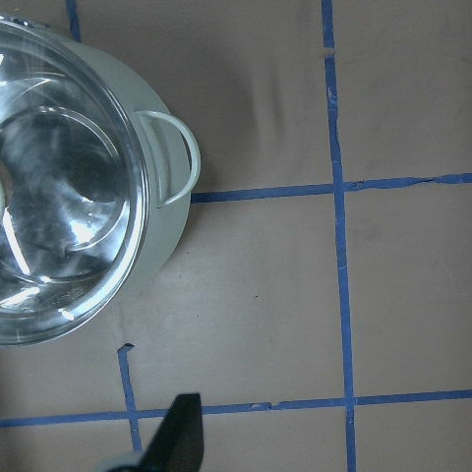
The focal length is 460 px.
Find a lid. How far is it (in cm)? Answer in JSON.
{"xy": [67, 189], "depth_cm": 42.4}
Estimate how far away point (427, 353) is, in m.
0.497
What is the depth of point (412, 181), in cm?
46.1
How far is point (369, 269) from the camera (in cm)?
47.9
